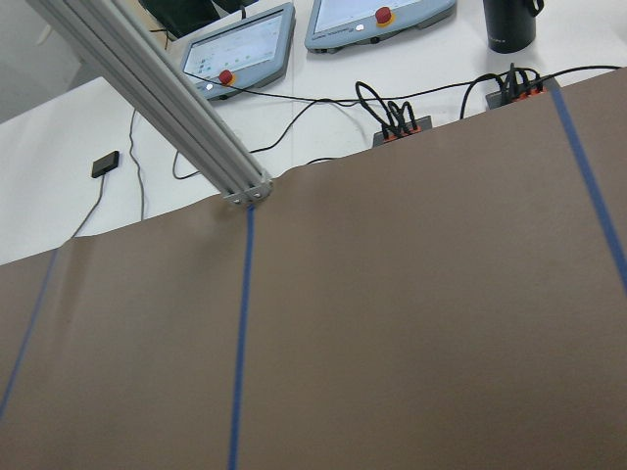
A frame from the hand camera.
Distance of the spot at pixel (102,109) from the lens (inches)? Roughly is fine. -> 48 in
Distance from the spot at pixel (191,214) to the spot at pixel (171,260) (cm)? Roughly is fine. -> 8 cm
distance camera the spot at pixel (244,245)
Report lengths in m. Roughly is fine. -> 0.61 m
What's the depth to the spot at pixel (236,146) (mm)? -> 569 mm
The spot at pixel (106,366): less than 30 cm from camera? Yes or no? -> No
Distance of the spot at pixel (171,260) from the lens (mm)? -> 656 mm
